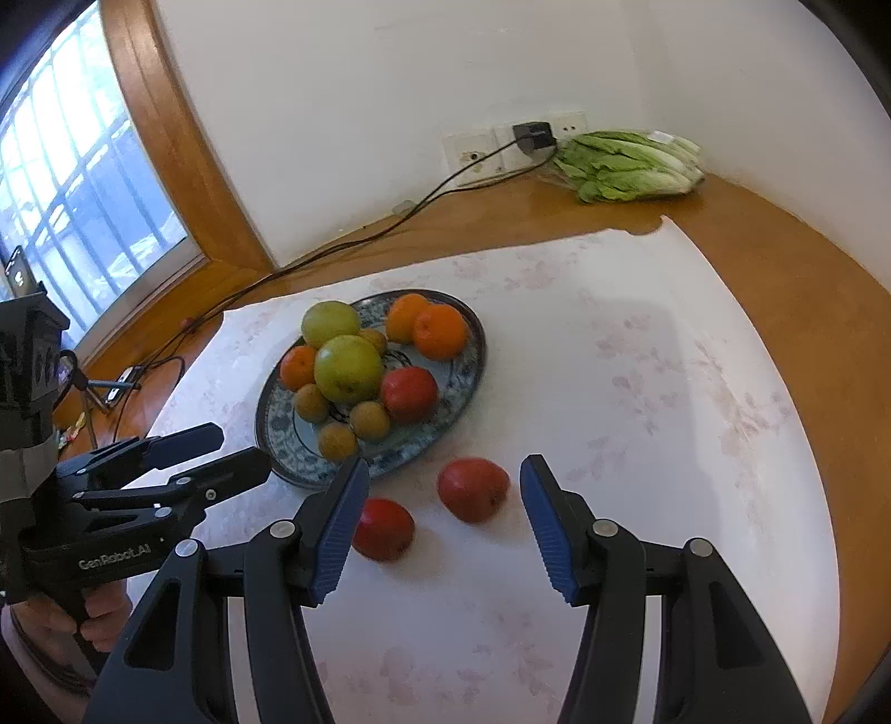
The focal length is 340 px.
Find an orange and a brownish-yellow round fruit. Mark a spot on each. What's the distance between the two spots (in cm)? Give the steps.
Orange: at (440, 328), depth ≈ 20.5 cm
Brownish-yellow round fruit: at (369, 421), depth ≈ 18.7 cm
Offset across the image ≈ 6.7 cm
Depth offset = 20.5 - 18.7 = 1.8 cm
Straight-line distance = √(offset across the image² + depth offset²) = √(6.7² + 1.8²) = 6.9 cm
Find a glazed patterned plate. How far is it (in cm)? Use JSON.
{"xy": [289, 438], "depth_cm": 21.5}
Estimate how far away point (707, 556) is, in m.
0.06
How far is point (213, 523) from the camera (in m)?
0.19
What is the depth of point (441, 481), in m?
0.15
